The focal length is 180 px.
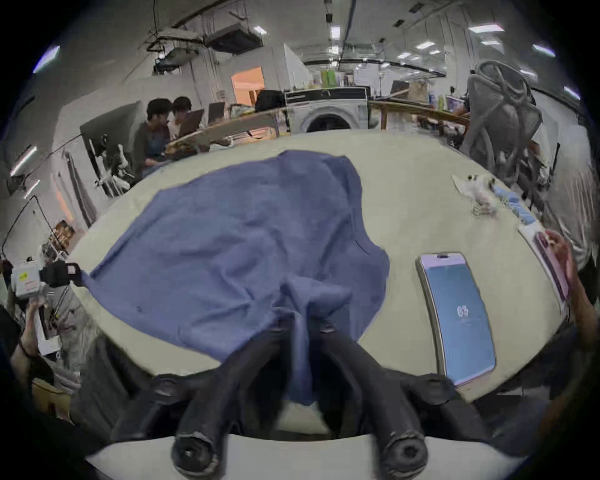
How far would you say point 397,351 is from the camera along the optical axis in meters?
0.121

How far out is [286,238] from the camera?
233 mm

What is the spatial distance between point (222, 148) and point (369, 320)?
122.4 cm

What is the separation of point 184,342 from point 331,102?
1.410 metres

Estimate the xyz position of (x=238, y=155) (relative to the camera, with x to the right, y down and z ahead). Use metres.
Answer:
(-0.267, -0.371, 0.692)

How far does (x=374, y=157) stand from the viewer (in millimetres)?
452

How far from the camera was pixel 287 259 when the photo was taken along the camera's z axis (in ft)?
0.678

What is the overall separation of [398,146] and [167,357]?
32.08 inches

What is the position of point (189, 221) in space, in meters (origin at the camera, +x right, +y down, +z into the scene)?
(-0.217, -0.038, 0.306)

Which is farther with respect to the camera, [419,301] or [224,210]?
[224,210]

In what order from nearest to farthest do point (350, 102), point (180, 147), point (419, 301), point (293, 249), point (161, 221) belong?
point (419, 301), point (293, 249), point (161, 221), point (350, 102), point (180, 147)

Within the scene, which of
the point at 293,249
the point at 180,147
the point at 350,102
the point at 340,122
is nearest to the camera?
the point at 293,249

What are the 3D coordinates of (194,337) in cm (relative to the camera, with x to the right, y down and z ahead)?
(-10.6, 9.8, 14.1)

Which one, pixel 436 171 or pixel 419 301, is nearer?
pixel 419 301

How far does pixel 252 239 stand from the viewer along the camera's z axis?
23.6cm

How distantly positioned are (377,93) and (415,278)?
4.876 feet

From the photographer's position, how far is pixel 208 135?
1.100 m

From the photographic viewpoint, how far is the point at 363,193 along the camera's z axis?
0.990 feet

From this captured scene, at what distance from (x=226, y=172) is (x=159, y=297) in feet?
1.093

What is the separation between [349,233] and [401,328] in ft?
0.424

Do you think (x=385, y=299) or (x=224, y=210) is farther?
(x=224, y=210)

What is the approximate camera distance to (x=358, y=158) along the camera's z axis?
448 millimetres

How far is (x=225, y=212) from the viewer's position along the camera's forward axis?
30.4cm
